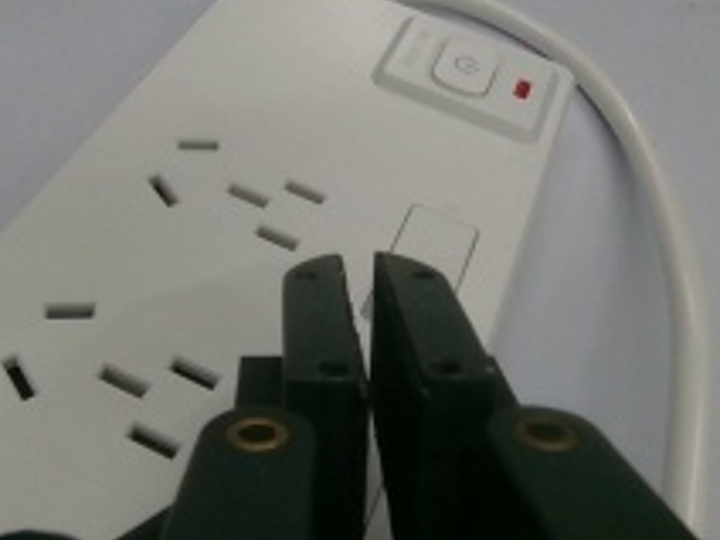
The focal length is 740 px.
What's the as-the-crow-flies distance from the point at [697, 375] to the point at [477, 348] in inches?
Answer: about 2.8 inches
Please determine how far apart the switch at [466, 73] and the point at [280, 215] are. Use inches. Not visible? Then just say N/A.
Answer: about 2.4 inches
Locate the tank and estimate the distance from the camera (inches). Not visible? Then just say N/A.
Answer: N/A
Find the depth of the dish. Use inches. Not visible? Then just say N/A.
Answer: N/A
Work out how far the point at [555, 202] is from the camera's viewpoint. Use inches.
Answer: about 7.4 inches
